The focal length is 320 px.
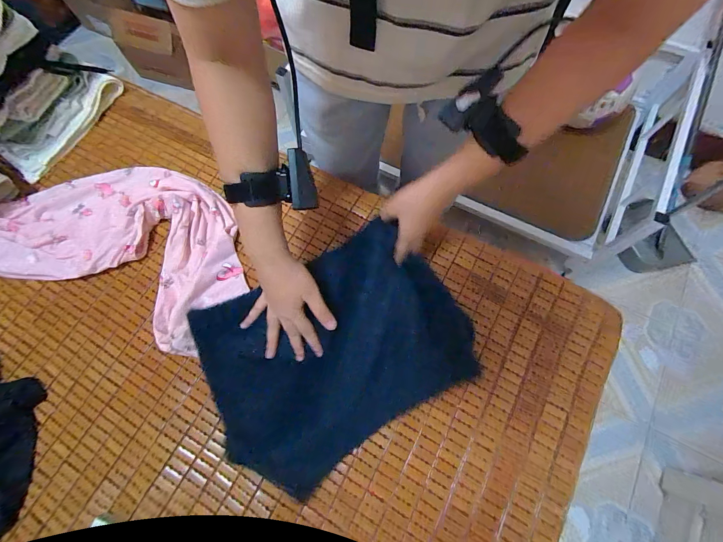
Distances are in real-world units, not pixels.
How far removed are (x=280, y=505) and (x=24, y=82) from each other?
0.819 metres

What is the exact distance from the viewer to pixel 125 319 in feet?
1.670

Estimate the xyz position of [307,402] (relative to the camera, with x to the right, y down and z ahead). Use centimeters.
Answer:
(-7.7, 18.5, 44.7)

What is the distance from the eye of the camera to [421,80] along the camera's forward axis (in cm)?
39.8

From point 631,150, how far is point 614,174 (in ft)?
0.329

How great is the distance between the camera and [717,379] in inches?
36.45

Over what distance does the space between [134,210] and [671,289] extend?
1.450 meters

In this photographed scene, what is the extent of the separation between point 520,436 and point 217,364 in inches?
16.67

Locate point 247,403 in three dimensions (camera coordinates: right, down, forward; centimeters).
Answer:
(-15.5, 18.0, 43.0)

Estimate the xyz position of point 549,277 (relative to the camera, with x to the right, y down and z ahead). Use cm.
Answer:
(29.8, 1.1, 50.4)

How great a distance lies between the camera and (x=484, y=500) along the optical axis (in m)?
0.416

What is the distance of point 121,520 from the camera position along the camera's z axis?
42.2cm

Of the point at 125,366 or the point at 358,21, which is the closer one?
the point at 358,21

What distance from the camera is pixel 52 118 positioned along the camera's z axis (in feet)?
2.007

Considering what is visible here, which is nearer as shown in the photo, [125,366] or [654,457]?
[125,366]

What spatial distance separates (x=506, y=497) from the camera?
416mm

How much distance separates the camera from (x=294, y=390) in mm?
448

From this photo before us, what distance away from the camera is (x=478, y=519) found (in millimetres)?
411

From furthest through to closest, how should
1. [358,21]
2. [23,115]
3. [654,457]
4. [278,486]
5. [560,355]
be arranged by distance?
[654,457]
[23,115]
[560,355]
[278,486]
[358,21]

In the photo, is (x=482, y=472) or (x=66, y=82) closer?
(x=482, y=472)

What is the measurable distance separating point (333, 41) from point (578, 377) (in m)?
0.560

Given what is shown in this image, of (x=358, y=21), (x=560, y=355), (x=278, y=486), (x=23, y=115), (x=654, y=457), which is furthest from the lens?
(x=654, y=457)

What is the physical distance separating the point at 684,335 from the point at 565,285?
831mm
